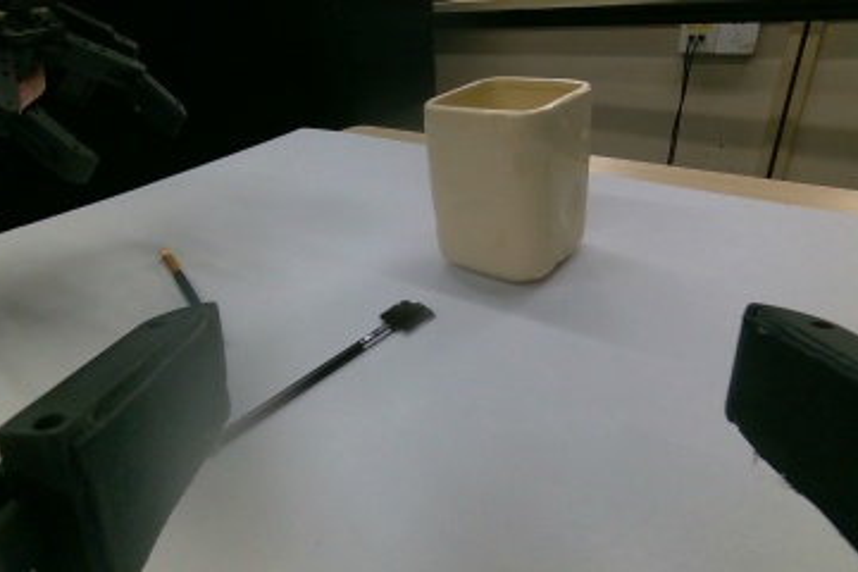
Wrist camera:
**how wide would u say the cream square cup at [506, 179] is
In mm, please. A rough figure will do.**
98

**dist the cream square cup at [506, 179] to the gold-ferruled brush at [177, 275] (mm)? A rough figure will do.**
252

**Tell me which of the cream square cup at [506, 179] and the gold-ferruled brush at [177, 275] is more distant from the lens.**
gold-ferruled brush

